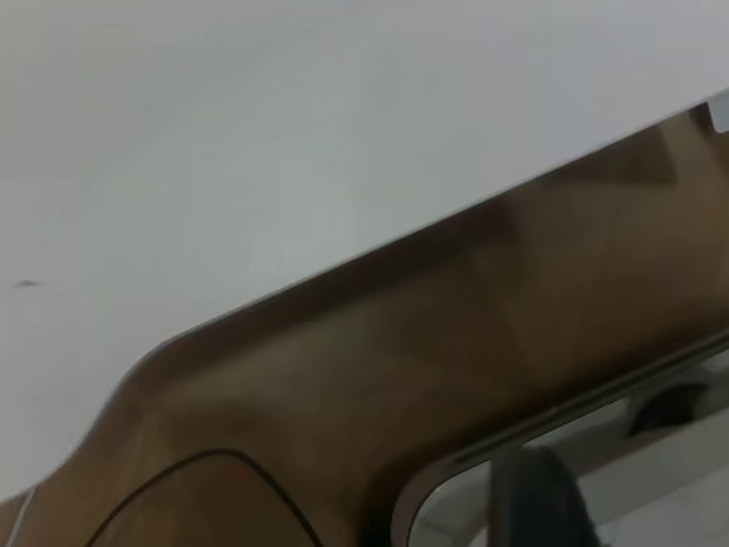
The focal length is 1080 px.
The spot at 660,2 is at a depth of 0.344 m.
From the lens, the spot at 2,302 is about 0.320 m away.
Measured from the camera, the spot at 197,192 is 0.329 m away.
From the viewpoint of this photo, the spot at 334,29 is 0.339 m away.
The distance between the lens and the spot at 148,217 is 0.326 m.
